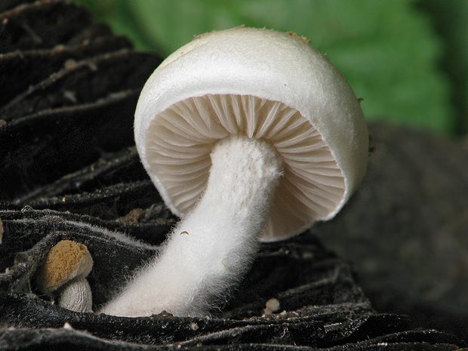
| lens-to-spot at (51, 174) distance | 4.2 cm |
| est. distance the white mushroom at (240, 158) to the small brown mushroom at (68, 275) | 1.2 cm |
| Distance (the spot at (51, 174), the white fuzzy stem at (209, 237)) | 1.2 cm |
| direct distance the spot at (192, 232)–the spot at (65, 134) | 1.2 cm |
